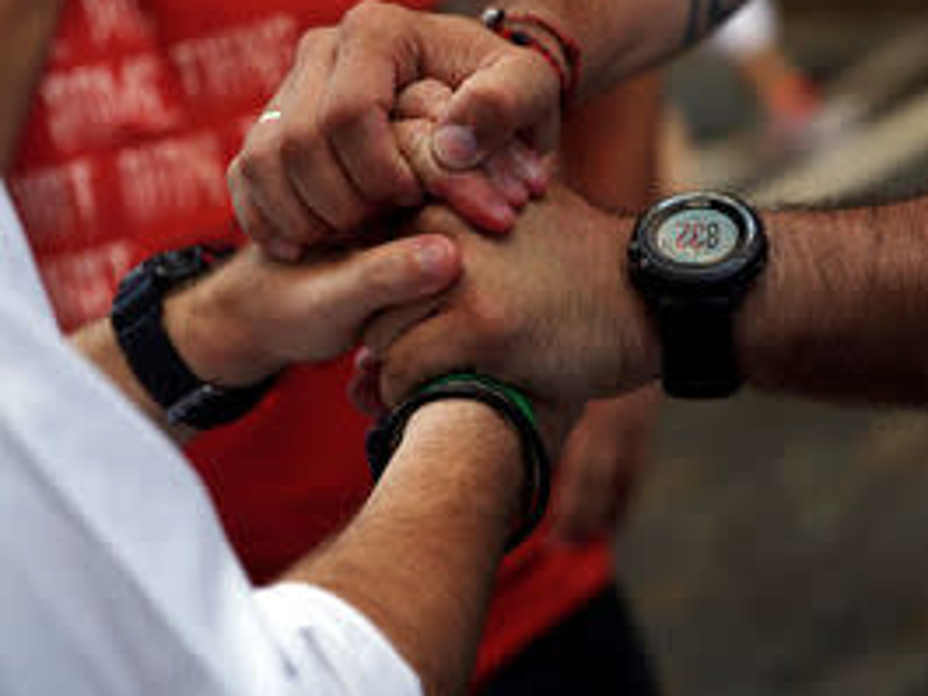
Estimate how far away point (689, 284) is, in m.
0.846
